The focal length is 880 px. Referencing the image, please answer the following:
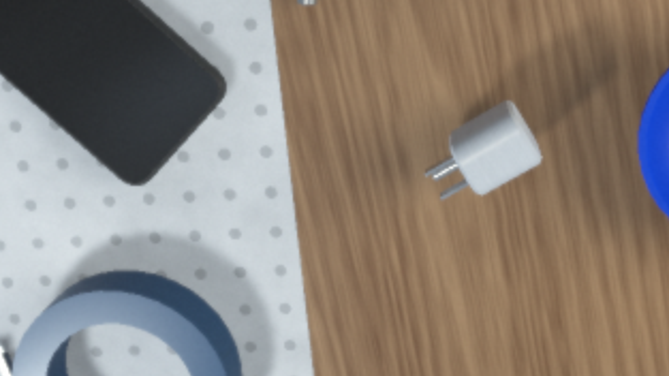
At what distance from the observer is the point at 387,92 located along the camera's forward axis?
0.40m

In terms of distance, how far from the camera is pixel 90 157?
1.407 ft

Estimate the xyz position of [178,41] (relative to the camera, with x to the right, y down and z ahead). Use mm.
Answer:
(-71, -67, 397)

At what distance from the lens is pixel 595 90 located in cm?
38.6

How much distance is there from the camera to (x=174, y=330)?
1.396 feet

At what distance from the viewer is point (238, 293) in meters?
0.44

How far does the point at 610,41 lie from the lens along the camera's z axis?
37.8 centimetres

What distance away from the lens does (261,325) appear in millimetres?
446

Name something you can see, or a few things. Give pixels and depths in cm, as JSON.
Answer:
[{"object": "plug", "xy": [488, 150], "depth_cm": 36.3}, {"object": "hex key", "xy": [5, 368], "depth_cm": 46.7}, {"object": "phone", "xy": [60, 28], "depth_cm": 40.1}]

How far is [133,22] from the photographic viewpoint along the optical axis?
396 mm
